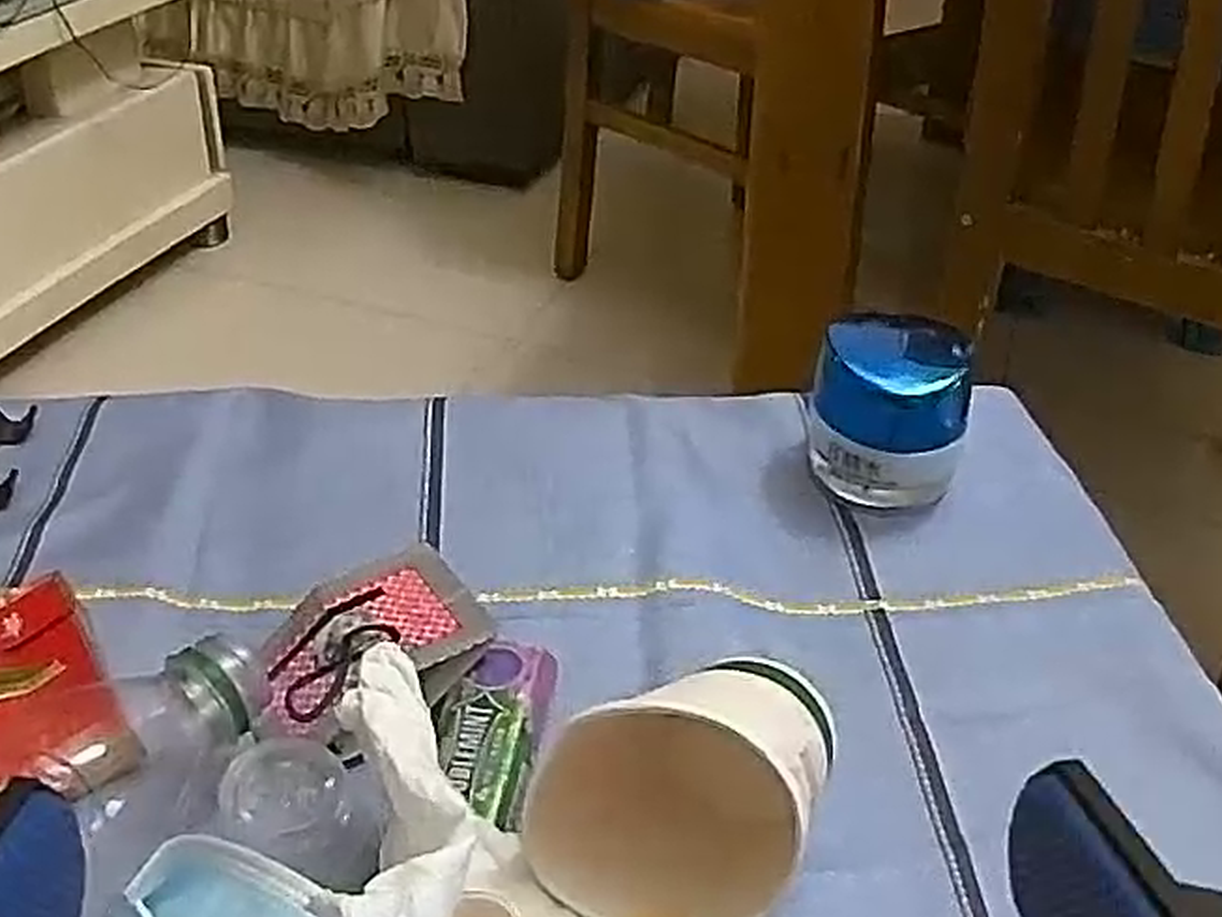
The span of the blue lid at (899,375) from edge to edge is 0.06 m.
The distance from the camera to the blue lid at (899,375) is 0.42 m.
